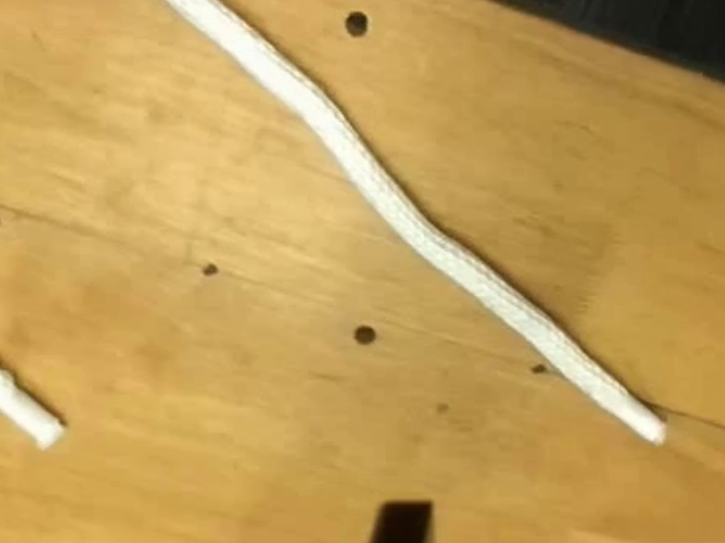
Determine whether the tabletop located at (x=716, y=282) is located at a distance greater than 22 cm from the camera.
yes
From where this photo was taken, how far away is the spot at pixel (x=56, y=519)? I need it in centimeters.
57.1
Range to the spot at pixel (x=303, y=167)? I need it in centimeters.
48.6
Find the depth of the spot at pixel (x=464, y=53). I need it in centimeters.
46.0
